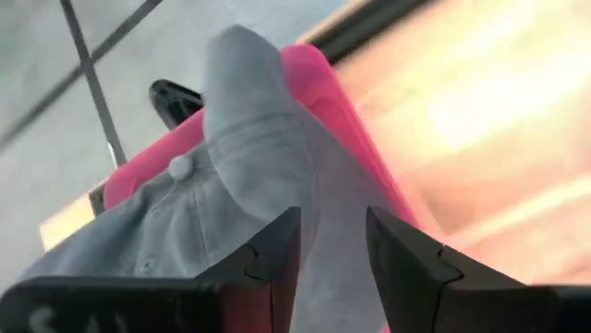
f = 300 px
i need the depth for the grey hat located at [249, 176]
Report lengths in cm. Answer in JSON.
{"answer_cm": 14.4}
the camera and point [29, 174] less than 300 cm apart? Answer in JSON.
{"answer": true}
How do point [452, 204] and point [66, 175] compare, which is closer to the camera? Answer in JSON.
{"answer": "point [452, 204]"}
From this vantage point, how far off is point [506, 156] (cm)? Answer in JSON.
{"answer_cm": 18.6}
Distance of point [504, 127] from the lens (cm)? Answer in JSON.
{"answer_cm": 18.7}
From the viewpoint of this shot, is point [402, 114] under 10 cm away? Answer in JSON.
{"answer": false}
